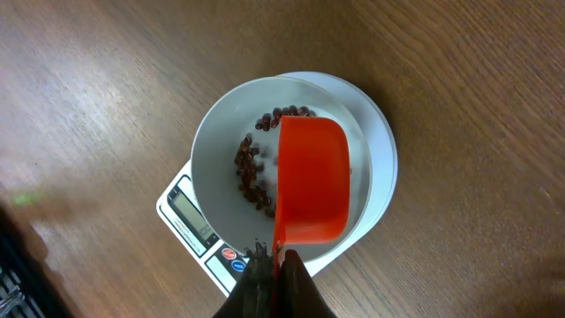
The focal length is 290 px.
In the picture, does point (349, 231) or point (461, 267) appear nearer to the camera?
point (349, 231)

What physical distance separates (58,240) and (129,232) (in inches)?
4.59

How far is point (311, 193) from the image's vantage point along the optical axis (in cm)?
11.5

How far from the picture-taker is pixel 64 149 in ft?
1.135

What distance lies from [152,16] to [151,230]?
231 millimetres

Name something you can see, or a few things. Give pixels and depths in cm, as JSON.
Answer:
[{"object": "white bowl", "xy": [212, 140], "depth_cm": 20.8}, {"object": "white scale", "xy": [191, 216], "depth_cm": 28.1}, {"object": "orange scoop", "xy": [311, 180], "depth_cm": 11.6}]

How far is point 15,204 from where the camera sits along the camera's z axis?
38.0cm

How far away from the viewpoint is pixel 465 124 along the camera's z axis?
8.86 inches

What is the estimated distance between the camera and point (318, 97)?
0.186 meters

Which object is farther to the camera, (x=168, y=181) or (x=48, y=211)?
(x=48, y=211)

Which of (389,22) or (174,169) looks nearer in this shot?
(389,22)

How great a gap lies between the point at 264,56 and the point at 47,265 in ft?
1.278

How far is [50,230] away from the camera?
1.197ft

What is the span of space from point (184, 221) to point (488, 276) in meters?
0.273

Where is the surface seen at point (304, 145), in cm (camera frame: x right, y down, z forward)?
(1.0, -0.5, 12.1)

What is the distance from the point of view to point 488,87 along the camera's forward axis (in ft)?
0.720

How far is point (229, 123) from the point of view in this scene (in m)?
0.213

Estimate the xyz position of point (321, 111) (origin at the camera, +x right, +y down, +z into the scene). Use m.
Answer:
(0.030, -0.034, 0.208)
